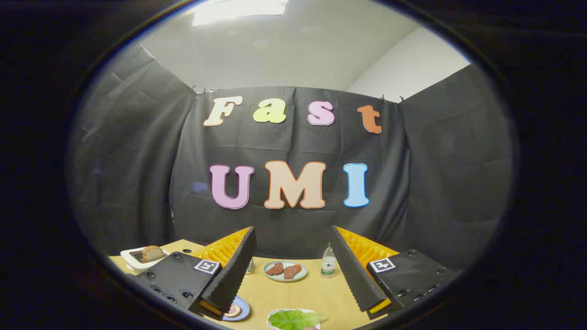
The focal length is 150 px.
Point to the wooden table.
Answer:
(316,293)

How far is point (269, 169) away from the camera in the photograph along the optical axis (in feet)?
2.85

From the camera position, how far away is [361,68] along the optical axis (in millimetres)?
1654

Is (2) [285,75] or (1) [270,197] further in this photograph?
(2) [285,75]

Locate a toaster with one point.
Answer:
[137,259]

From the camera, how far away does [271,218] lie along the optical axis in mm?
838

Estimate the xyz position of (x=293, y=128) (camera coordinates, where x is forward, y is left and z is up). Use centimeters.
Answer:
(92.0, 2.7, 31.2)

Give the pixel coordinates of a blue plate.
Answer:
(245, 310)

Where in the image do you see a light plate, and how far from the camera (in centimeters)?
[286, 271], 53.6 centimeters

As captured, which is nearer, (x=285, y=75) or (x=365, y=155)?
(x=365, y=155)

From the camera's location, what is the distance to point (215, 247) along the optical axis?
3.47 inches

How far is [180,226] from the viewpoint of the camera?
2.410ft

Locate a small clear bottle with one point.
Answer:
(328, 261)

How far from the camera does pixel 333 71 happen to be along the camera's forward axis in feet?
5.94

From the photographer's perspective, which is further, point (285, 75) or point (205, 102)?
point (285, 75)

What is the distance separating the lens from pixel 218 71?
5.152ft

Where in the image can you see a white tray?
(270, 318)

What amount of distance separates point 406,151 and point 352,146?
41.3 cm

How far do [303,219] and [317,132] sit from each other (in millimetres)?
615

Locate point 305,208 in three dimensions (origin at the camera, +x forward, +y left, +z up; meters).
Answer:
(0.839, -0.044, -0.246)

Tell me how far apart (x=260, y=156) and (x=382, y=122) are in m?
0.89

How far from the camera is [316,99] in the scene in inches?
38.05

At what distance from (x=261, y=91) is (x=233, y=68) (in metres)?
1.41
